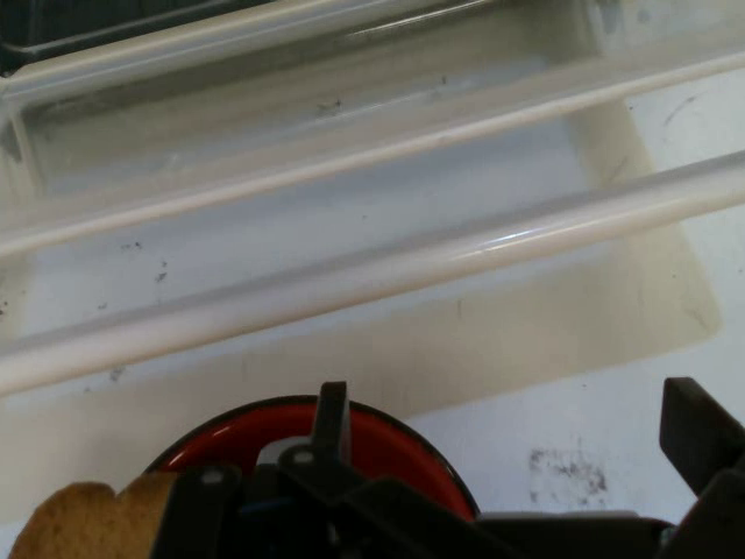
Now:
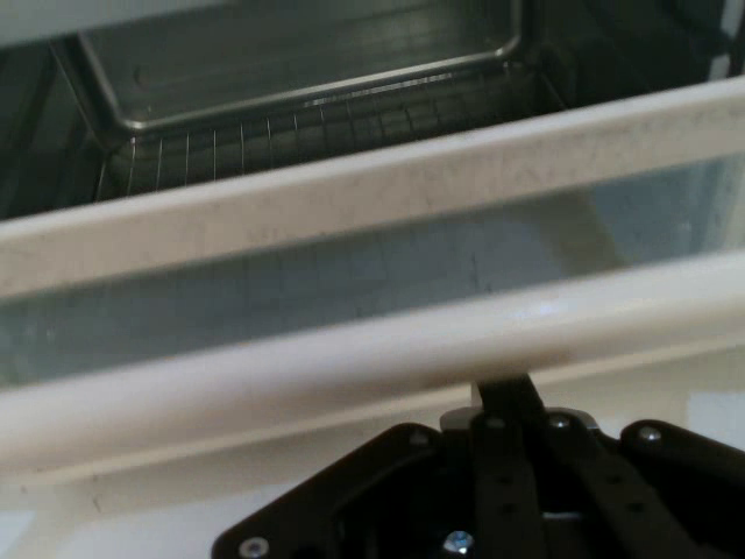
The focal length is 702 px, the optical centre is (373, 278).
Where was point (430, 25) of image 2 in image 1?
out of view
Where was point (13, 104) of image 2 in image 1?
out of view
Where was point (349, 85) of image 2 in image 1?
out of view
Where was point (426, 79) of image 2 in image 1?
out of view
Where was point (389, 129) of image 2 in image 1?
out of view
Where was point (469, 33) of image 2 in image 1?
out of view
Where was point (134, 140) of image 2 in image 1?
out of view
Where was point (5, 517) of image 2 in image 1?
out of view
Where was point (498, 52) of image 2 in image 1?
out of view
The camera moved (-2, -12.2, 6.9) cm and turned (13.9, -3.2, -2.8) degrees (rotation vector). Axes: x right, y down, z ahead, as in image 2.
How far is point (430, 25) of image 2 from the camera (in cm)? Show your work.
Same point in image 1: out of view, so can't triangulate
Depth by eye ≈ 64.8 cm
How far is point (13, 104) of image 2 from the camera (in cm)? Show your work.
Same point in image 1: out of view, so can't triangulate
Depth by eye ≈ 51.5 cm
